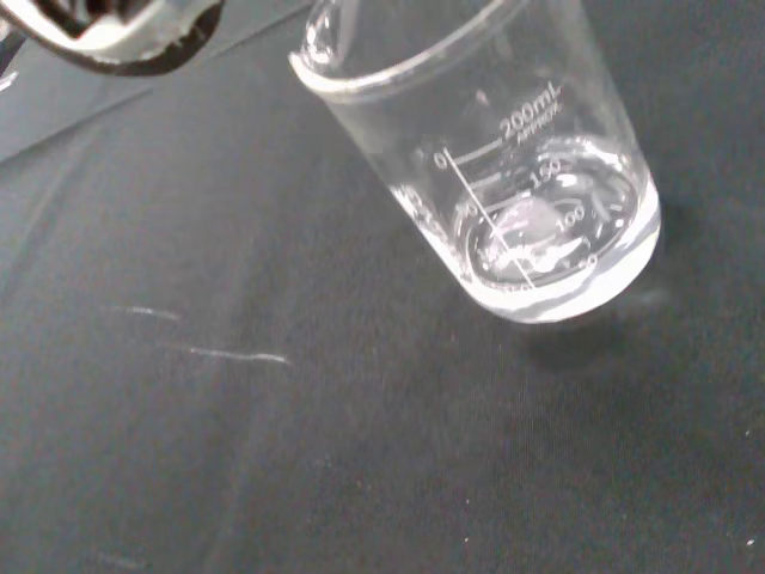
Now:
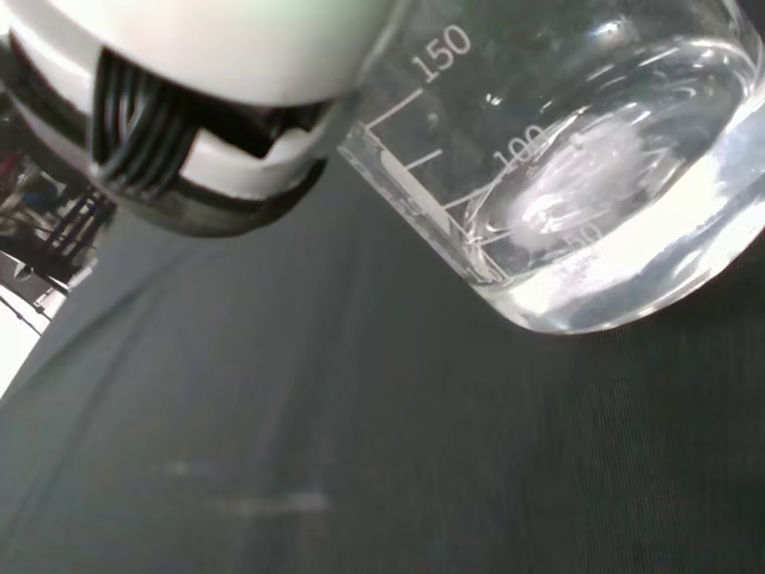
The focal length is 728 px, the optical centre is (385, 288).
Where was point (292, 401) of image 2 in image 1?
[253, 275]
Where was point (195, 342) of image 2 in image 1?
[149, 198]
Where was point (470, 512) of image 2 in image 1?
[400, 385]
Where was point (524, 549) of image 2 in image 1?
[436, 414]
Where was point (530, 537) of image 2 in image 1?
[441, 407]
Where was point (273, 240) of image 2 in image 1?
[229, 113]
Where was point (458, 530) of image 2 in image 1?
[391, 396]
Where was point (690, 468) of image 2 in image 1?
[552, 377]
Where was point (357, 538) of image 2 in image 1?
[312, 392]
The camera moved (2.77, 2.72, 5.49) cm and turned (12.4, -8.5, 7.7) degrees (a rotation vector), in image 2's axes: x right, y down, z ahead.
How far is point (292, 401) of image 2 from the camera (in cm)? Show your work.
In image 1: (253, 275)
Lens distortion: small
Without the rotation = (253, 275) rotated by (-12.4, 8.5, -7.7) degrees = (371, 444)
Parallax in x = 371 - 292 = 79 px
Pixels from centre = 371 - 385 = -14 px
Depth = (focal length × move right - pixels from centre × move ahead) / parallax = (728 × 2.77 - (-14) × 5.49) / 79 = (2016.56 - (-76.86)) / 79 = 2093.42 / 79 = 26.5 cm
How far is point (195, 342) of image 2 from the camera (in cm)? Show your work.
In image 1: (149, 198)
Lens distortion: small
Without the rotation = (149, 198) rotated by (-12.4, 8.5, -7.7) degrees = (265, 381)
Parallax in x = 265 - 195 = 70 px
Pixels from centre = 265 - 385 = -120 px
Depth = (focal length × move right - pixels from centre × move ahead) / parallax = (728 × 2.77 - (-120) × 5.49) / 70 = (2016.56 - (-658.8)) / 70 = 2675.36 / 70 = 38.2 cm
